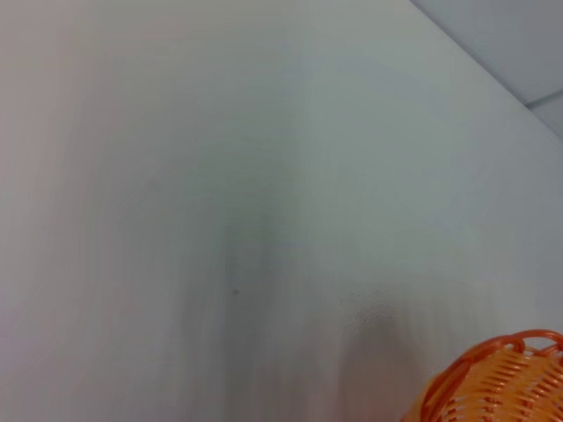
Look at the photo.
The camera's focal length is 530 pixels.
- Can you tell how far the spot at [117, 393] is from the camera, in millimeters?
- Estimated at 159 mm.
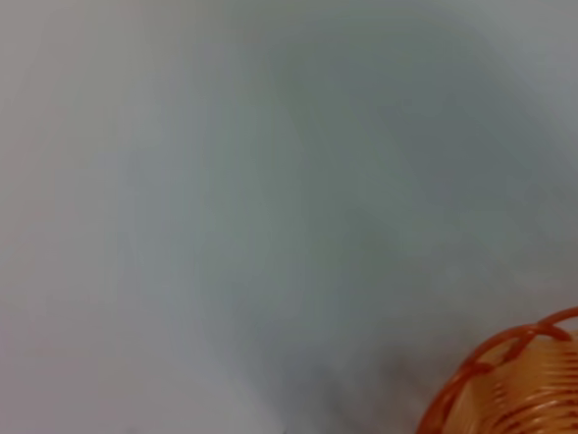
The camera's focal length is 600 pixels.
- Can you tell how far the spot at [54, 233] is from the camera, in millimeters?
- Estimated at 213 mm.
